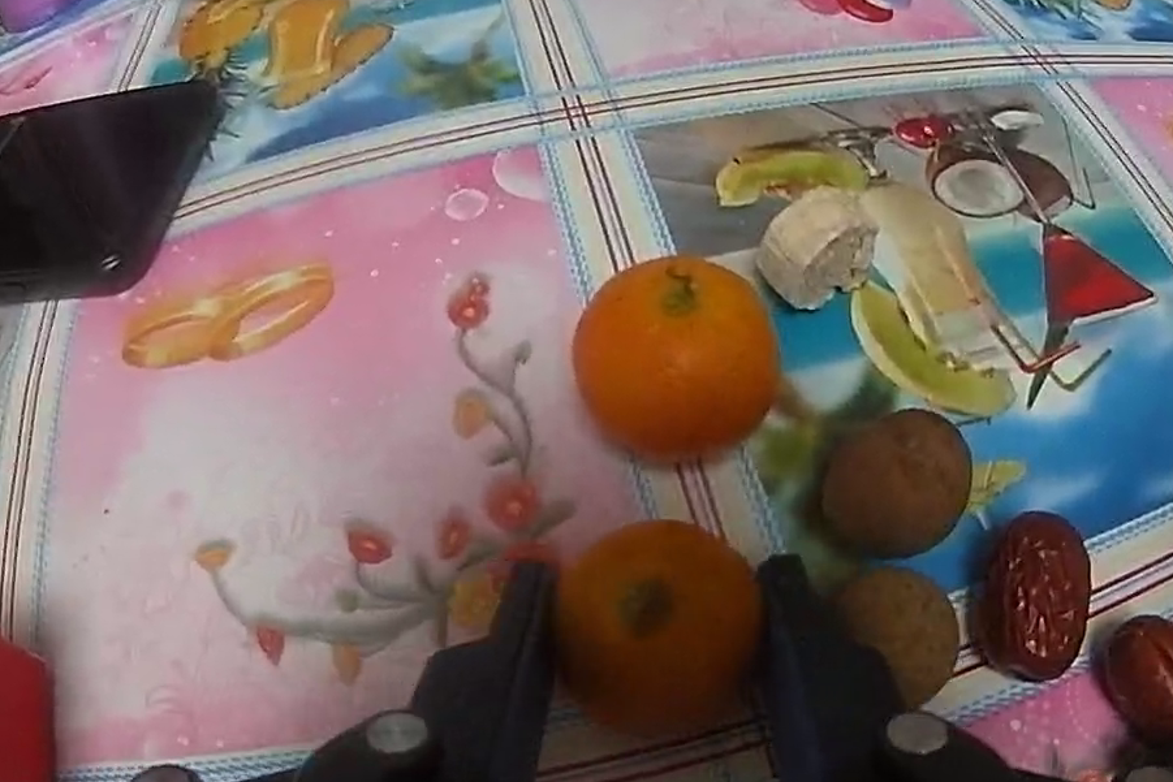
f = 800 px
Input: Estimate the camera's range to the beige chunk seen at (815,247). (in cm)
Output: approx. 14.6 cm
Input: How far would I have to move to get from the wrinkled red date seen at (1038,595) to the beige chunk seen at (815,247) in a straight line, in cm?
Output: approx. 7.4 cm
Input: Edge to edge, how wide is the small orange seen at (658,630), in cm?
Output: approx. 2.8 cm
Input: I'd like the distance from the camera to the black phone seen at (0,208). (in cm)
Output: approx. 16.9 cm
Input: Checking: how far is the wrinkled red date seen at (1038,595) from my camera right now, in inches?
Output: approx. 4.5 in
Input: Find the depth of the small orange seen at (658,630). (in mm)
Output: approx. 101 mm
